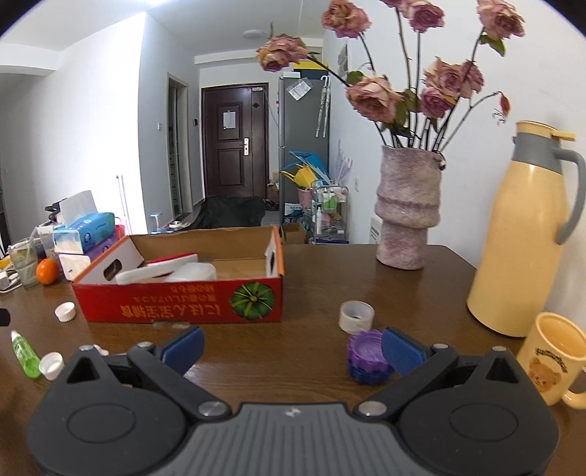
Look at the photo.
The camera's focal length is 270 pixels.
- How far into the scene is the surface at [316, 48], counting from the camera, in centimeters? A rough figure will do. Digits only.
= 277
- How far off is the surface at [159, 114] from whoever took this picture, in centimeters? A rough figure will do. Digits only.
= 262
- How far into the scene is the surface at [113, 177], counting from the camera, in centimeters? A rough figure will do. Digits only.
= 234
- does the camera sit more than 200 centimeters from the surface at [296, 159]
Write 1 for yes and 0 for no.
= 1
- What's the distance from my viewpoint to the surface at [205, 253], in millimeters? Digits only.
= 550
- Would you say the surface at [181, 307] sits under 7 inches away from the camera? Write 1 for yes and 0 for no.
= 0
